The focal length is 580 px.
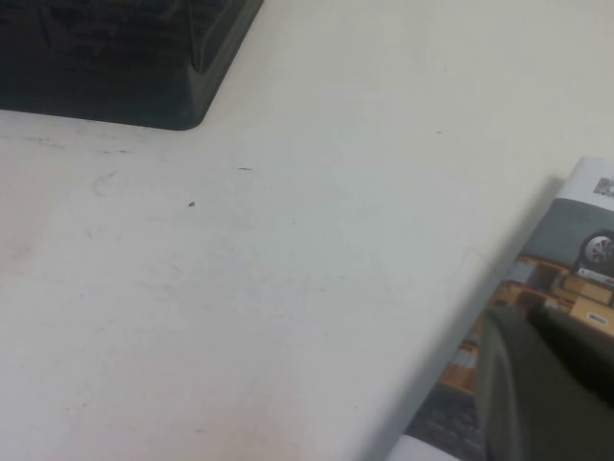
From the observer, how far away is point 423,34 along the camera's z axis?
0.559 metres

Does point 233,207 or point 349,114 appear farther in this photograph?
point 349,114

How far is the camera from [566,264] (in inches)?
11.22

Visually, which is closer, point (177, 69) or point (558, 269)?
point (558, 269)

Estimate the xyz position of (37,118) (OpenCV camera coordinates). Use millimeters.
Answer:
(-186, -84, 415)

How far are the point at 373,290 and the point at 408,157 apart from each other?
13.2cm

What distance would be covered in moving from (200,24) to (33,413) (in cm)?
30.8

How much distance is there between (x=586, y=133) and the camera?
430 millimetres

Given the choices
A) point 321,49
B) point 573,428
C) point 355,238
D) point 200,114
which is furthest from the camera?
point 321,49

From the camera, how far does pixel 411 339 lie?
0.278 meters

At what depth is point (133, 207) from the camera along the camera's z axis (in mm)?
345

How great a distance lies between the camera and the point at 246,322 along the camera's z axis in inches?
11.13

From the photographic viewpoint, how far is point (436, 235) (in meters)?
0.337

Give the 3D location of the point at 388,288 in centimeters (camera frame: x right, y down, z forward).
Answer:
(4.6, 2.7, 30.3)

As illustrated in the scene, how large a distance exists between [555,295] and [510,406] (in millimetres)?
195

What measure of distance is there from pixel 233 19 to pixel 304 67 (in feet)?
0.242

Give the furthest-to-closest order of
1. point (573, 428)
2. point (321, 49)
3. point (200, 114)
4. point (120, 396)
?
point (321, 49), point (200, 114), point (120, 396), point (573, 428)

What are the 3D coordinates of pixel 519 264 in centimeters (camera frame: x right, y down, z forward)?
(11.0, 1.4, 29.1)

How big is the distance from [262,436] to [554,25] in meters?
0.531

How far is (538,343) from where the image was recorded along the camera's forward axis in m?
0.095

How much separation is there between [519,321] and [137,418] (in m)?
0.184

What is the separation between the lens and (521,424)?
0.075 meters

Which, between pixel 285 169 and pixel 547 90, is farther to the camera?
pixel 547 90
